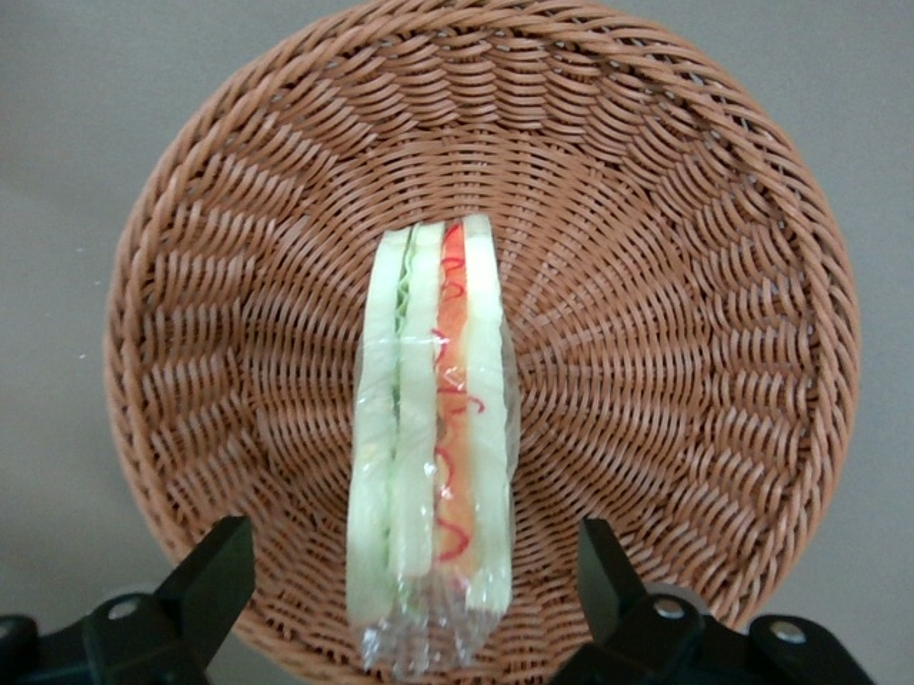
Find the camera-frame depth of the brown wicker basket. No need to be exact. 25 centimetres
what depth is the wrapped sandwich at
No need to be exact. 17 centimetres
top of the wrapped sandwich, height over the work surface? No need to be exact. 13 centimetres
